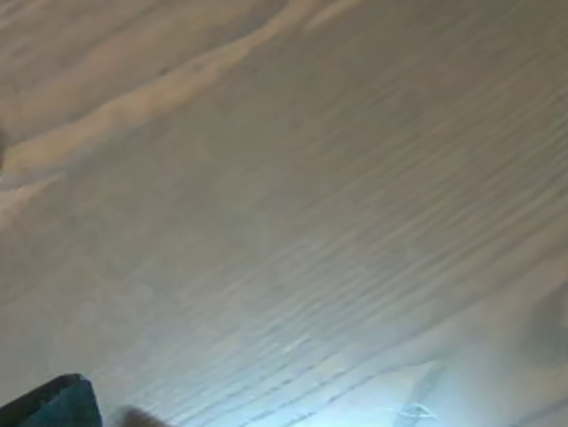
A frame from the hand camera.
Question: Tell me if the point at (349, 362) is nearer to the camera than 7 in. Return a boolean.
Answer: False

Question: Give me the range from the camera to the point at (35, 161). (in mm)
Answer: Looks like 355 mm.

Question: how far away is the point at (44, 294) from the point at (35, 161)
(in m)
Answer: Somewhere around 0.066 m.

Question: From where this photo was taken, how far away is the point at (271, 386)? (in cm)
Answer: Somewhere near 34.7 cm.

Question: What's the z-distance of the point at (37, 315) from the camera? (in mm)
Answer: I'd estimate 358 mm.

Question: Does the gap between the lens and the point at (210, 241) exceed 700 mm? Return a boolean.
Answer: False

